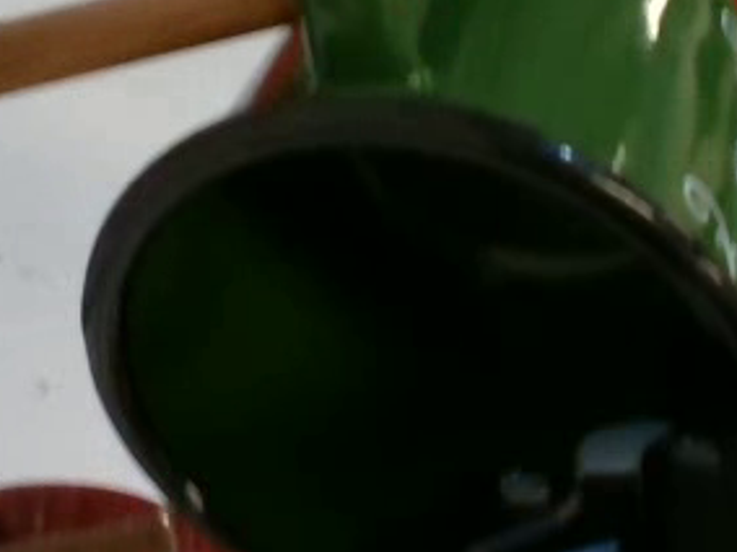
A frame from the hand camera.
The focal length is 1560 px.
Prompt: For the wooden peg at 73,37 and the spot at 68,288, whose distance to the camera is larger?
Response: spot at 68,288

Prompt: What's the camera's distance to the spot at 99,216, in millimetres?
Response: 559

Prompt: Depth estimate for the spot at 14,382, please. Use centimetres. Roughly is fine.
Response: 51

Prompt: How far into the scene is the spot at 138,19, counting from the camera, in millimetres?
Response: 198

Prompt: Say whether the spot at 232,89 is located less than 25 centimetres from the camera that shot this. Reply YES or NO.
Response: NO

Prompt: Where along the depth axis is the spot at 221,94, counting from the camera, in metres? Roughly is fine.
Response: 0.61

